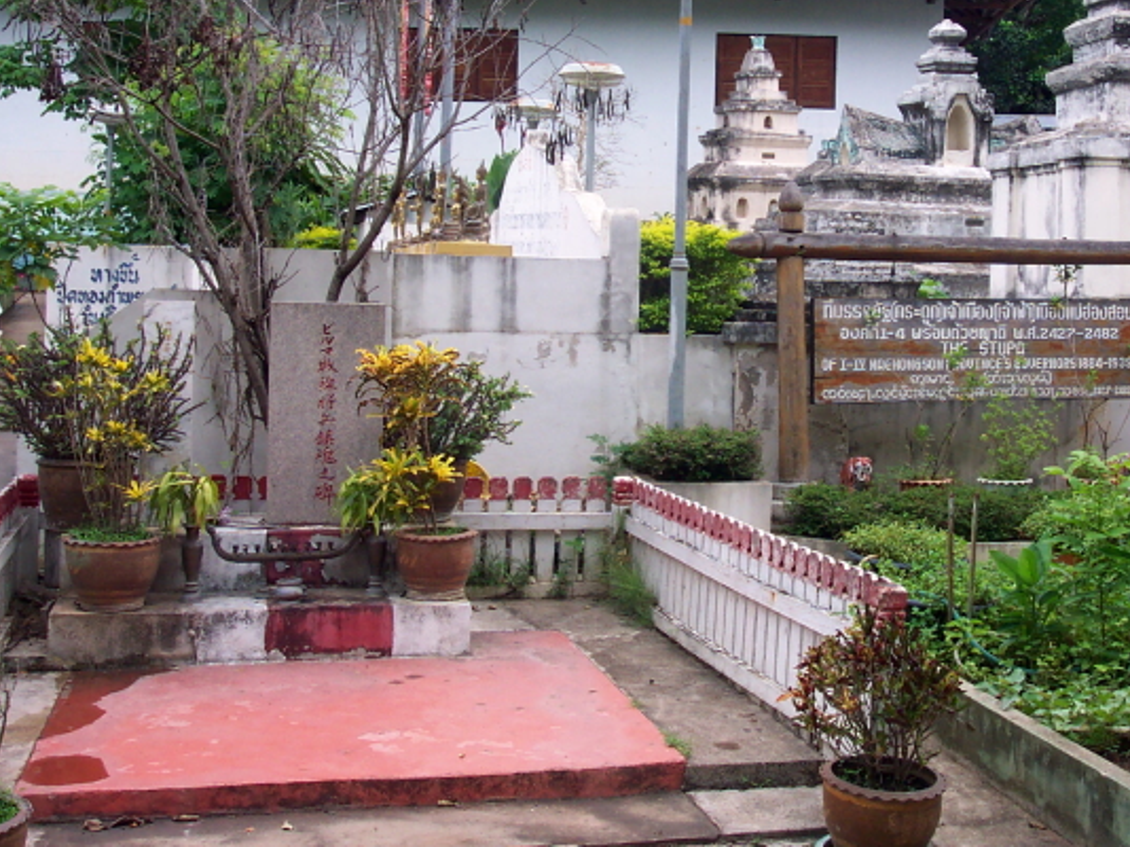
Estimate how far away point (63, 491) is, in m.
8.227
